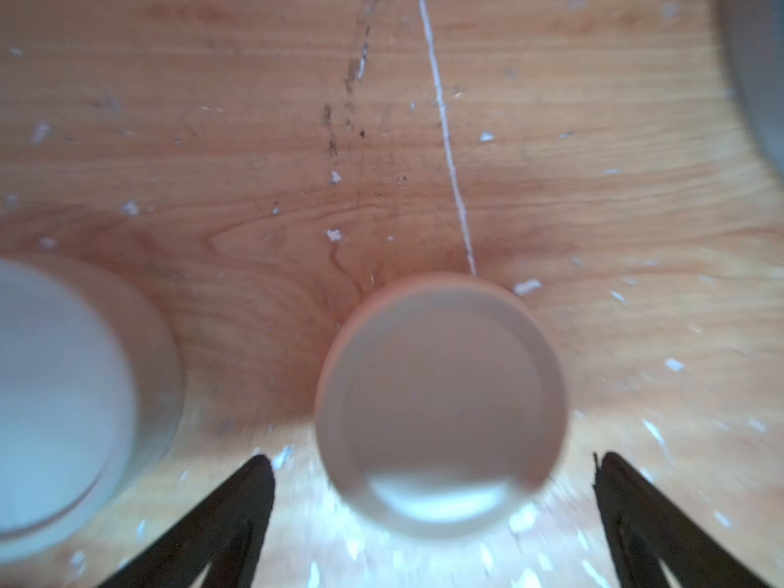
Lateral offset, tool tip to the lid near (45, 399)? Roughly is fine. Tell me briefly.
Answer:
About 0.11 m left.
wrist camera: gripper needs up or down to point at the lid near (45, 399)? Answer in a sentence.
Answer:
Shift up.
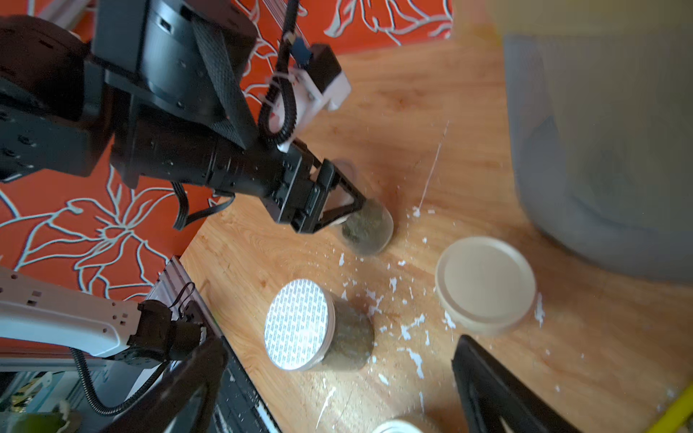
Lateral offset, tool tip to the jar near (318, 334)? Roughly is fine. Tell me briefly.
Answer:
About 0.02 m left.
